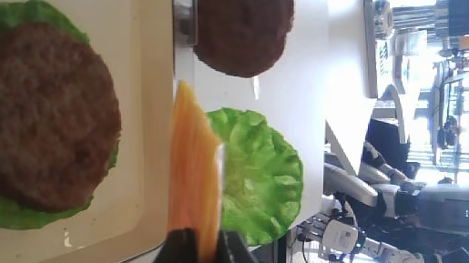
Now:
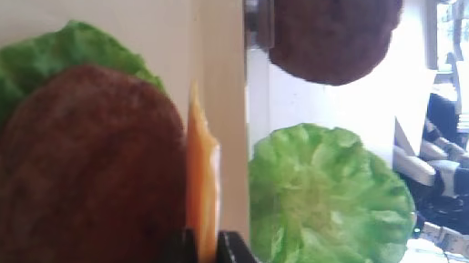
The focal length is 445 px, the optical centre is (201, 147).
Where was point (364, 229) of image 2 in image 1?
[269, 193]
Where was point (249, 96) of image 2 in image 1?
[176, 79]
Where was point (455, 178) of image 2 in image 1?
[396, 200]
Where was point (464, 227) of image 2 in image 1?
[403, 245]
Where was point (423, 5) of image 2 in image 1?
[362, 40]
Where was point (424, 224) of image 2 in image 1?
[365, 239]
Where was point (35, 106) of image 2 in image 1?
[2, 43]
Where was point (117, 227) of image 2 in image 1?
[58, 140]
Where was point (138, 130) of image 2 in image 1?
[77, 75]
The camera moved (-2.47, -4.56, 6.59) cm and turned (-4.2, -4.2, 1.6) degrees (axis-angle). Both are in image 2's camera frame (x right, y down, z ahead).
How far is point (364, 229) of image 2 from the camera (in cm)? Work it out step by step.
In image 1: (269, 193)
Lens distortion: small
Corrected for the turn = (269, 193) rotated by (4.2, 4.2, -1.6) degrees = (303, 158)
Parallax in y = 158 - 229 = -71 px
Pixels from centre = 158 - 147 = 11 px
Depth = (focal length × move down - pixels from centre × move ahead) / parallax = (445 × (-4.56) - 11 × 6.59) / (-71) = (-2029.2 - 72.49) / (-71) = -2101.69 / (-71) = 29.6 cm
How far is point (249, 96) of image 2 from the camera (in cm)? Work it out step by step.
In image 1: (176, 79)
Lens distortion: small
Corrected for the turn = (176, 79) rotated by (4.2, 4.2, -1.6) degrees = (206, 46)
Parallax in y = 46 - 96 = -50 px
Pixels from centre = 46 - 147 = -101 px
Depth = (focal length × move down - pixels from centre × move ahead) / parallax = (445 × (-4.56) - (-101) × 6.59) / (-50) = (-2029.2 - (-665.59)) / (-50) = -1363.61 / (-50) = 27.3 cm
